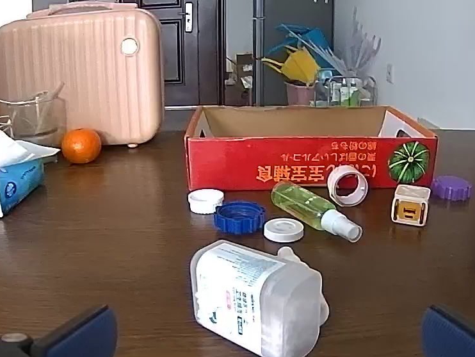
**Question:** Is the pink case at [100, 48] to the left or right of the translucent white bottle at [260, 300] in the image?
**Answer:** Left.

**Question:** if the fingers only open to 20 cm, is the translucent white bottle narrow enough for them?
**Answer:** Yes.

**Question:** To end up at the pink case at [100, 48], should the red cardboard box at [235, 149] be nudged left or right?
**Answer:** Left.

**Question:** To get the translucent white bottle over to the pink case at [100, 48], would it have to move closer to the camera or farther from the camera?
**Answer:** Farther.

